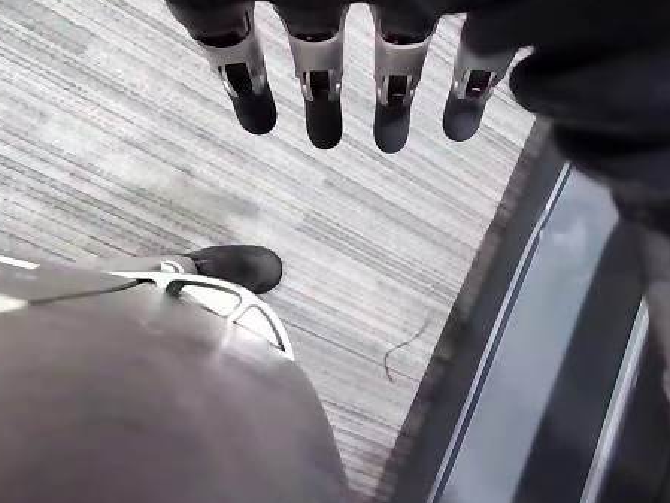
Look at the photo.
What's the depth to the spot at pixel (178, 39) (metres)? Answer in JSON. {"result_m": 0.57}
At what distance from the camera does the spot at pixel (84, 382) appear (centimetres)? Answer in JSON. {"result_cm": 12}
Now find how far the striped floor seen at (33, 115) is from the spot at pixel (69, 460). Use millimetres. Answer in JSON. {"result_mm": 563}
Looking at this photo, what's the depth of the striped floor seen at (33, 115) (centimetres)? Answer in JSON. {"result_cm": 54}
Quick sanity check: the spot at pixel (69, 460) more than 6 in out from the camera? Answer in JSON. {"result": false}
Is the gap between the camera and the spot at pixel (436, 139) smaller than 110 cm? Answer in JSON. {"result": true}
